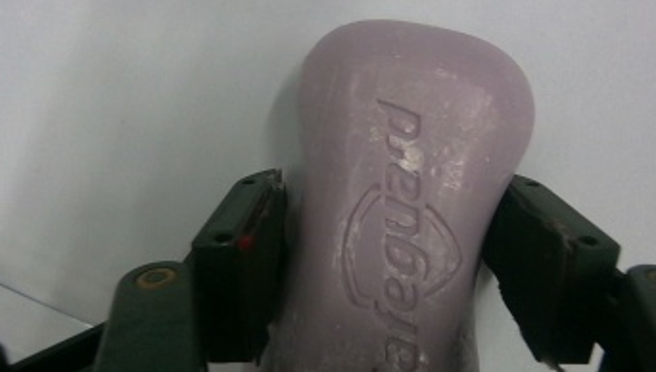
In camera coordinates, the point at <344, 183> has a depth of 2.9 in.
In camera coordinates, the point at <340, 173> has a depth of 2.9 in.
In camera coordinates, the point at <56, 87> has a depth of 4.5 in.
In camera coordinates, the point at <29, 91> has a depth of 4.5 in.
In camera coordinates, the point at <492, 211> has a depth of 3.1 in.
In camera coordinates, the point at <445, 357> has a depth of 2.8 in.
